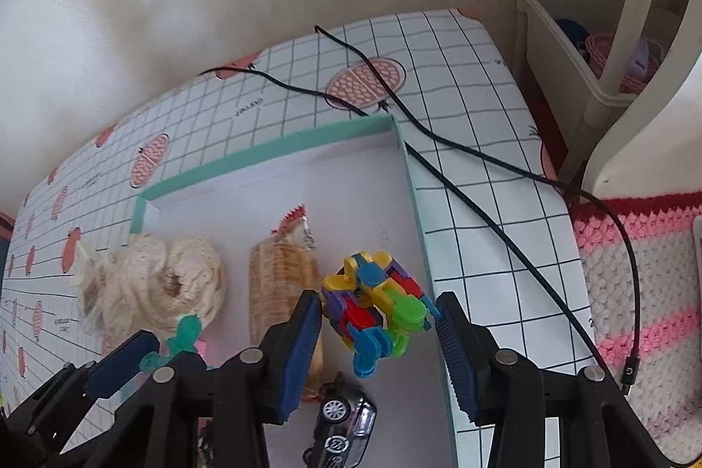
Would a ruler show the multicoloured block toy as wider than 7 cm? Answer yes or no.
no
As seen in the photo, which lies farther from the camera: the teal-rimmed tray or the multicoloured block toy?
the teal-rimmed tray
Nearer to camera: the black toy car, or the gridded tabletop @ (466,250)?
the black toy car
